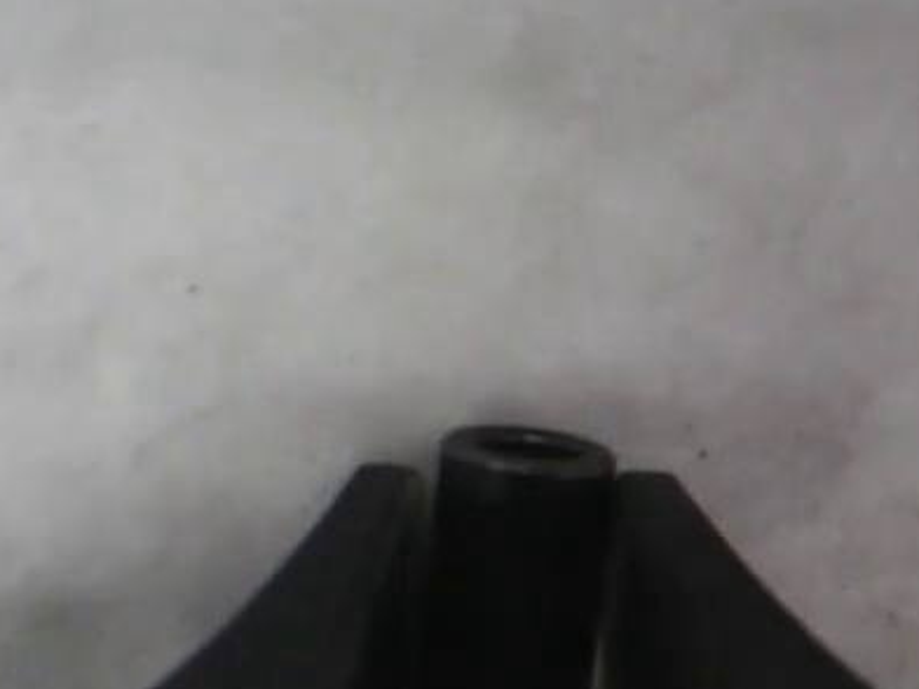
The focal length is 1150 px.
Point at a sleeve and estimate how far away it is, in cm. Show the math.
Position in the image: (509, 671)
Edges: (421, 611), (598, 632)
Apparent size = sqrt((598 - 421)^2 + (632 - 611)^2) = 178 px
Physical size ≈ 1.7 cm
Distance = focal length * physical size / apparent size = 1150 * 1.7 / 178 = 11.0 cm
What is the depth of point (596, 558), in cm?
10.8
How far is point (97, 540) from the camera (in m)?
0.114
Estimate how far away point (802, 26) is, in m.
0.125
